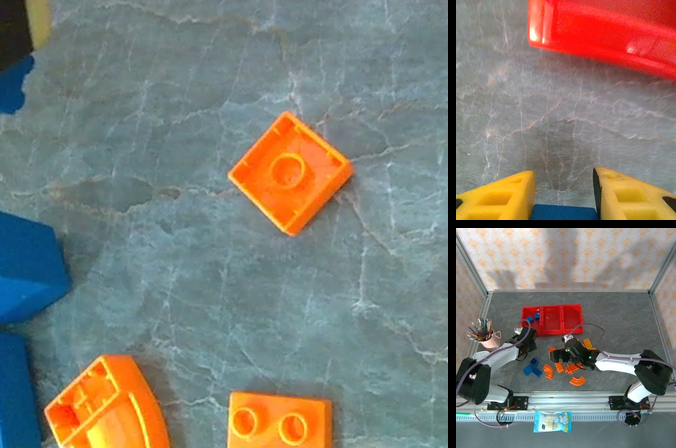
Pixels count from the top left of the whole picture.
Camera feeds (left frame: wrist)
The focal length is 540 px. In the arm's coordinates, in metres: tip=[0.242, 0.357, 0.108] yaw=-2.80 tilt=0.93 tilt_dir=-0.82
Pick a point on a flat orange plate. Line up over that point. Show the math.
Flat orange plate: at (278, 447)
Spot straight below the gripper: (358, 378)
Error right in the image ≈ -0.024 m
Error up in the image ≈ -0.019 m
Image right, in the arm's axes = (cos(yaw), sin(yaw)) = (cos(-2.80), sin(-2.80)) = (-0.942, -0.335)
Image up, in the arm's axes = (-sin(yaw), cos(yaw)) = (0.335, -0.942)
Move = error right * image right + error up * image up = -0.024 * (-0.942, -0.335) + (-0.019) * (0.335, -0.942) = (0.016, 0.026) m
Goal = tip + move = (0.242, 0.357) + (0.016, 0.026) = (0.258, 0.383) m
Length of the move = sqrt(0.016^2 + 0.026^2) = 0.031 m
Lined up before the move (within 0.02 m)? 0.031 >= 0.02, so no
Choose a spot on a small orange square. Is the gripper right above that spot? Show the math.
Small orange square: at (289, 173)
Spot straight below the gripper: (358, 378)
Error right in the image ≈ -0.015 m
Error up in the image ≈ 0.068 m
Image right, in the arm's axes = (cos(yaw), sin(yaw)) = (cos(-2.80), sin(-2.80)) = (-0.942, -0.335)
Image up, in the arm's axes = (-sin(yaw), cos(yaw)) = (0.335, -0.942)
Move = error right * image right + error up * image up = -0.015 * (-0.942, -0.335) + 0.068 * (0.335, -0.942) = (0.037, -0.059) m
Goal = tip + move = (0.242, 0.357) + (0.037, -0.059) = (0.279, 0.298) m
Length of the move = sqrt(0.037^2 + (-0.059)^2) = 0.070 m
Lined up (within 0.02 m)? 0.070 >= 0.02, so no
